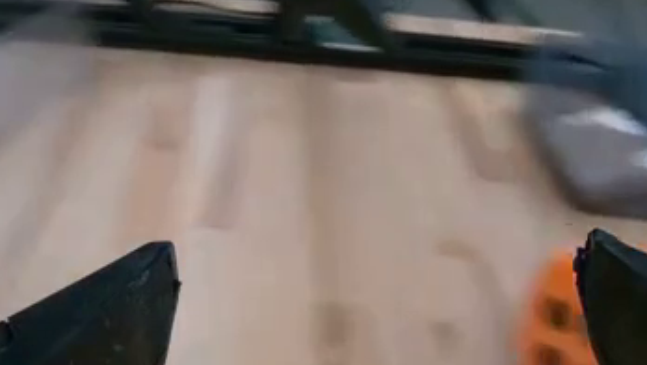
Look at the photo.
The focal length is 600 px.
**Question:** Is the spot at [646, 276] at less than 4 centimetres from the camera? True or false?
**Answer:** False.

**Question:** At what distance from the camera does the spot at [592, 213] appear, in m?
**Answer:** 0.489 metres.

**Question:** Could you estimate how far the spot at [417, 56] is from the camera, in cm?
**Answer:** 67.0 centimetres.

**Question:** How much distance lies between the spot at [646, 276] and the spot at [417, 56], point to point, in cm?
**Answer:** 60.6 centimetres.

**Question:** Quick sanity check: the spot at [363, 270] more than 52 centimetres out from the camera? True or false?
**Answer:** False.

